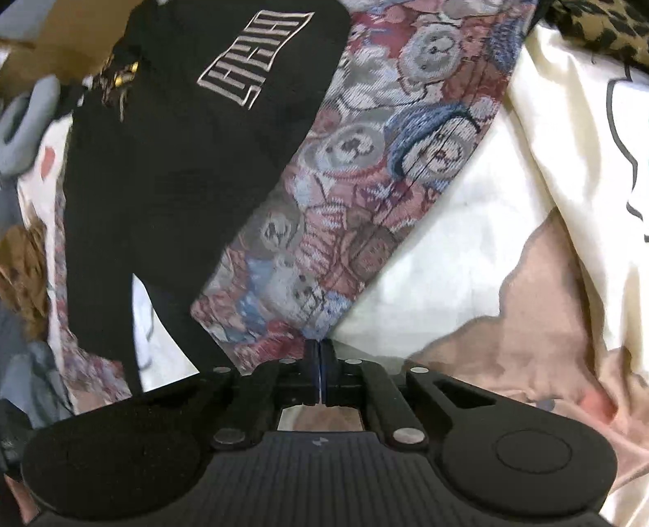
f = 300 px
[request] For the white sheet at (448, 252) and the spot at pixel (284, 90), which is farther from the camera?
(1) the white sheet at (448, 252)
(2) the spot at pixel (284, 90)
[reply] 2
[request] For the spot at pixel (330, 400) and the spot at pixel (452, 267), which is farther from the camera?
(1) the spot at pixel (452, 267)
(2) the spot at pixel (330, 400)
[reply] 1
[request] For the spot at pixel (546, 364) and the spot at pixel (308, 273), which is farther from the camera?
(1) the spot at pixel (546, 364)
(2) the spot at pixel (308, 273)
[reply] 2
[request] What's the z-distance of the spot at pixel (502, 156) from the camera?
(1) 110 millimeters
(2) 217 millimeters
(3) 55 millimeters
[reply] 1
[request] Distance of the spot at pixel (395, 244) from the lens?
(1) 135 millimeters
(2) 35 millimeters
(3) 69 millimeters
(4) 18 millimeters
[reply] 1
